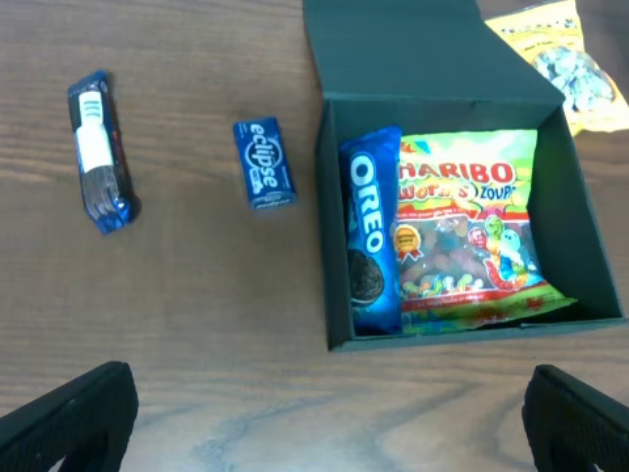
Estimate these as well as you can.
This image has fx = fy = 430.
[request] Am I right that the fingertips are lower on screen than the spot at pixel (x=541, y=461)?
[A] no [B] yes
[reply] A
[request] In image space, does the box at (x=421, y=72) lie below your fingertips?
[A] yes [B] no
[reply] B
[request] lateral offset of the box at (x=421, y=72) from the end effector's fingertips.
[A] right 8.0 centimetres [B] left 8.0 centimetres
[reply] A
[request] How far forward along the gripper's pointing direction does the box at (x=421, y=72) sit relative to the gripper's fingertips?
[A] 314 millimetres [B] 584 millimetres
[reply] A
